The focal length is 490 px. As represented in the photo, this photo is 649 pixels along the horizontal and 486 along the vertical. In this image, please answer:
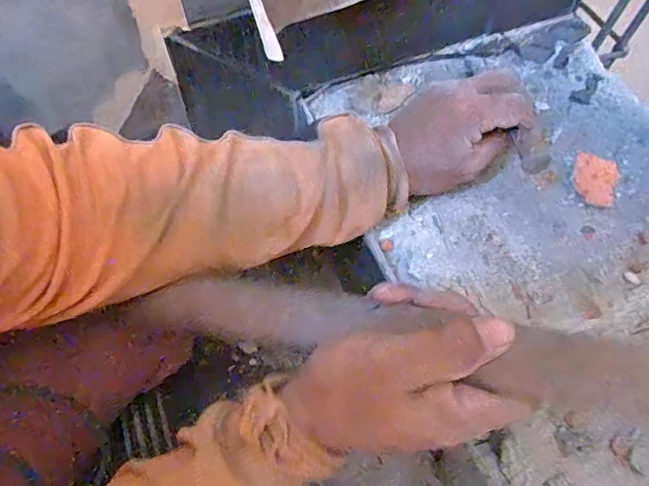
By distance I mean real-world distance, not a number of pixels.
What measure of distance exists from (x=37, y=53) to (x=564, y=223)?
400mm

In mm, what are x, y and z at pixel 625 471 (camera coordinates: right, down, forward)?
(190, 145, 312)

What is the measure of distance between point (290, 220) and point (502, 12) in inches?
11.61

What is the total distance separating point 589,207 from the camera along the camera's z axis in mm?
398

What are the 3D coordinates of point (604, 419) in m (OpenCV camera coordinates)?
(0.184, 0.116, 0.324)

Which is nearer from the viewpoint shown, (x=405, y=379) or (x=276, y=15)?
(x=405, y=379)

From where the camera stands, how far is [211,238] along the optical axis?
32.3 centimetres

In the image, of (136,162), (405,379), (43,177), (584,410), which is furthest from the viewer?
(584,410)

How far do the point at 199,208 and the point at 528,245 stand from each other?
9.89 inches

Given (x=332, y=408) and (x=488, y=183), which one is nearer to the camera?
(x=332, y=408)

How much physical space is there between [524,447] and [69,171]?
0.327 meters

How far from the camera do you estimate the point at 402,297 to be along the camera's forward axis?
26.4cm

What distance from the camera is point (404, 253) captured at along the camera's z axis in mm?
387

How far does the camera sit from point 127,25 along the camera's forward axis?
1.078 feet

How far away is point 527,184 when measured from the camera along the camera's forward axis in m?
0.407

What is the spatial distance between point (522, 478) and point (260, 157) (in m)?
0.272

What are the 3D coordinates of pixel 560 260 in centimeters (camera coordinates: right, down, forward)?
(18.2, 1.3, 38.1)

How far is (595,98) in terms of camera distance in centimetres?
45.0

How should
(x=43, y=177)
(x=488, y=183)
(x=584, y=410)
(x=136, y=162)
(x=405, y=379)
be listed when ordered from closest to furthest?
(x=405, y=379) → (x=43, y=177) → (x=136, y=162) → (x=584, y=410) → (x=488, y=183)

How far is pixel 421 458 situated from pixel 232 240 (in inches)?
11.47

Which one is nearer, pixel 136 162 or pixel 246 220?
pixel 136 162

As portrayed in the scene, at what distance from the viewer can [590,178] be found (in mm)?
400

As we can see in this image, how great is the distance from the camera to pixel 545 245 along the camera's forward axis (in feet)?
1.266
